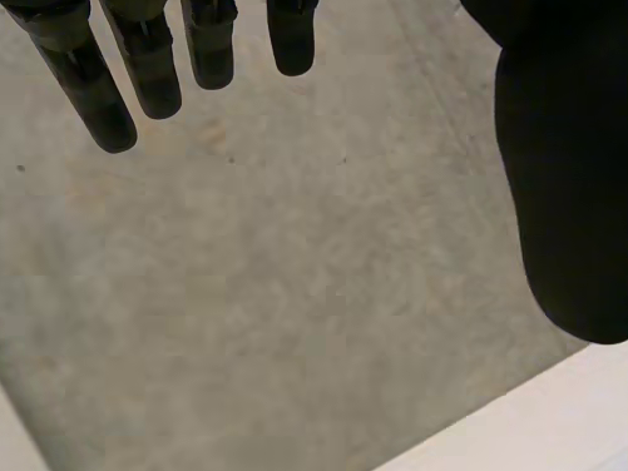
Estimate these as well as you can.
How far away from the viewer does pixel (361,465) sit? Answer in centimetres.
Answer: It's about 53.4 centimetres away.
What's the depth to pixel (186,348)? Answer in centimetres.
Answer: Maybe 52.4 centimetres.
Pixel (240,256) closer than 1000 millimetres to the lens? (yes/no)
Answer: Yes
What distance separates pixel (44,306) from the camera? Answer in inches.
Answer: Roughly 20.2 inches from the viewpoint.
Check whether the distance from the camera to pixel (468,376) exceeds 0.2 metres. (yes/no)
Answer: Yes
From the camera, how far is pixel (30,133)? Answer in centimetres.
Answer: Looks like 51.7 centimetres.
